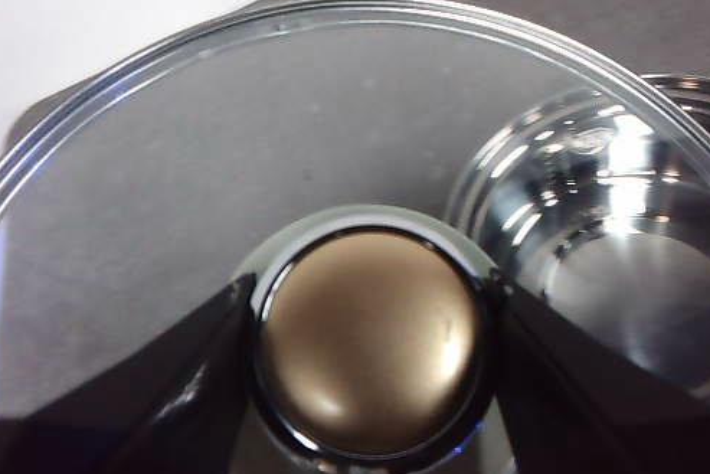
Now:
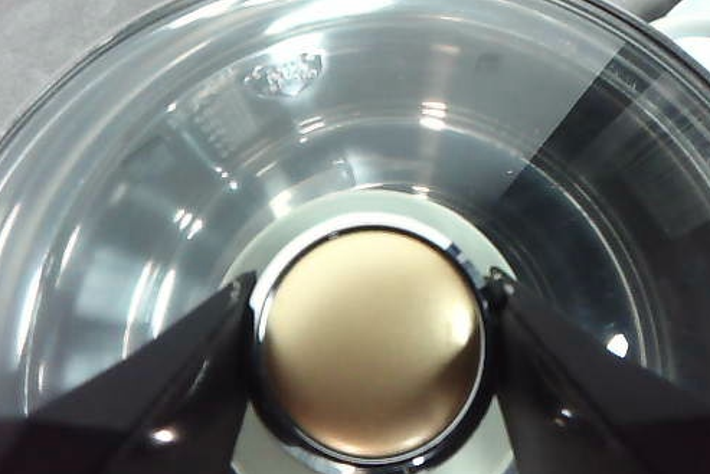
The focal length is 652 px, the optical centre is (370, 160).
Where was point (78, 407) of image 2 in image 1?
on the gripper
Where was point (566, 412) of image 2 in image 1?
on the gripper
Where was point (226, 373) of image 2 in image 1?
on the gripper
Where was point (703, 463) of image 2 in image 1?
on the gripper
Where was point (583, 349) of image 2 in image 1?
on the gripper
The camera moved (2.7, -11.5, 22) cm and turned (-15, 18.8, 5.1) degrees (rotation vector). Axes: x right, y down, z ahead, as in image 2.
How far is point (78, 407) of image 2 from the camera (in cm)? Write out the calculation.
In image 1: it moves with the camera, so can't triangulate
Depth ≈ 8.2 cm
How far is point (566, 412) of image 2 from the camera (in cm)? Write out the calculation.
In image 1: it moves with the camera, so can't triangulate
Depth ≈ 9.8 cm
